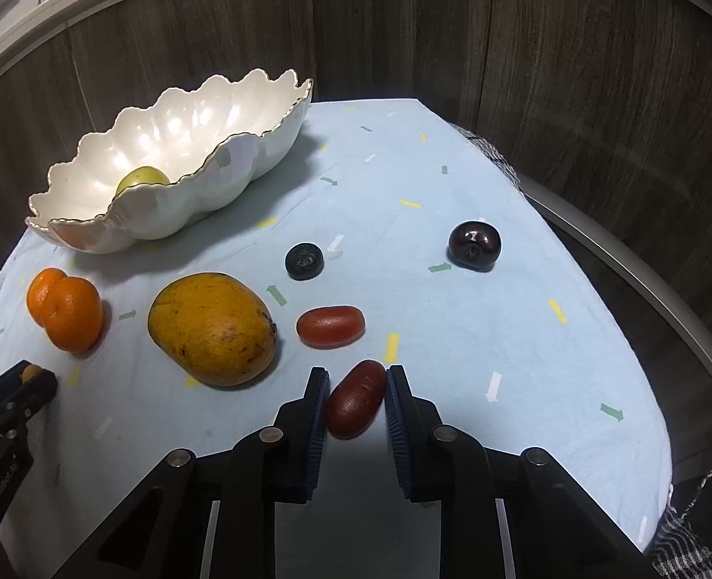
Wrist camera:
Q: Locate a small dark berry with one point. Don't guess: give 'skip' if it isn't shown.
A: 304,261
Q: What is the distance between the camera and point 258,113? Round it. Write numbers in words.
A: twenty-eight centimetres
Q: Point to a light blue patterned cloth. Don't guess: give 'skip' if it isn't shown.
A: 476,340
Q: what's the real distance point 228,126 to the dark red oblong fruit at 356,399
Round it. Write numbers in words. Don't guess: give 'skip' if it isn't shown.
A: thirty-three centimetres
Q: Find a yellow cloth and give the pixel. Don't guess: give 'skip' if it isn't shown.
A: skip
Q: How far is point 569,469 from me, looking through this camera? Round it. Write numbers in words.
A: nine centimetres
